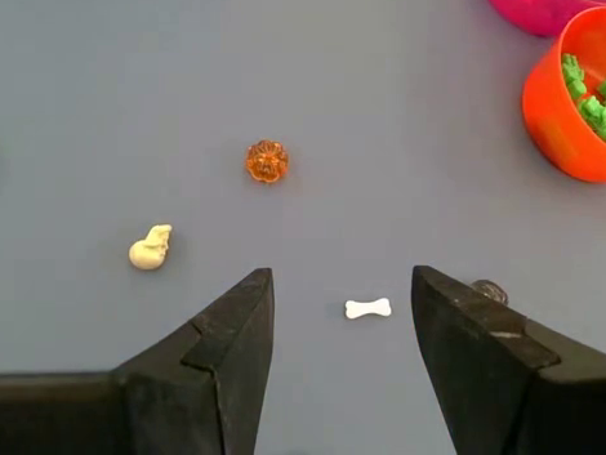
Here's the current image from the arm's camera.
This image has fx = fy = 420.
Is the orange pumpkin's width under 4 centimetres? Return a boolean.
True
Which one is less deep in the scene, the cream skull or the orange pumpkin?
The cream skull
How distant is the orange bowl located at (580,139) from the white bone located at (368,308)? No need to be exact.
17 centimetres
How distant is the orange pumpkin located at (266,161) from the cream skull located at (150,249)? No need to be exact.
8 centimetres
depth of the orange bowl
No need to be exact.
25 centimetres
